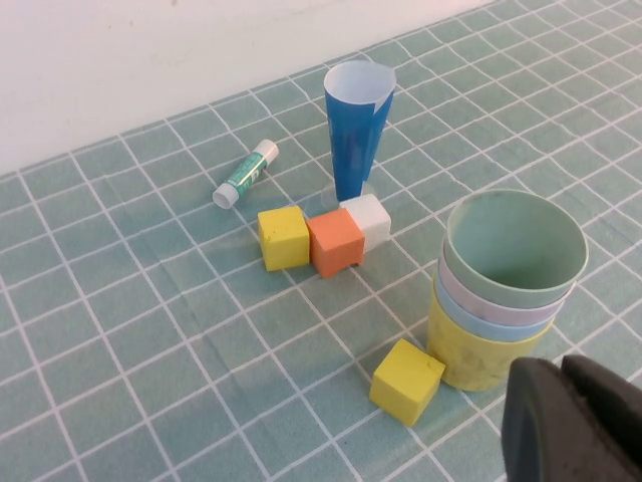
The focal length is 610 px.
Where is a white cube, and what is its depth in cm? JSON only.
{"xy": [371, 216], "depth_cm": 49.5}
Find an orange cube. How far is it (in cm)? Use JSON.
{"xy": [337, 241], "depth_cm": 46.5}
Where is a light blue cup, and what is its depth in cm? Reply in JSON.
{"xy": [487, 330], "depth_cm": 35.0}
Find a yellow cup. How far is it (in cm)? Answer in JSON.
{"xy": [477, 362], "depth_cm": 37.9}
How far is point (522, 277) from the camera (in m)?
0.399
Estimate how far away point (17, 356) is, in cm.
43.5
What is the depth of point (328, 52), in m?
0.688
